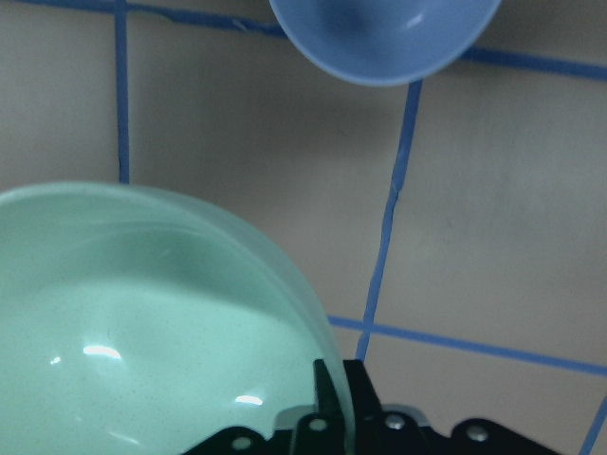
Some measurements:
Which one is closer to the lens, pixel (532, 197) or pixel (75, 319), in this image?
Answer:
pixel (75, 319)
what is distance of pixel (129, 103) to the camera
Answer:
0.371 m
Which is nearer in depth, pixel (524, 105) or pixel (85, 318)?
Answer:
pixel (85, 318)
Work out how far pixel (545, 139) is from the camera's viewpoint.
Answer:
0.354 m
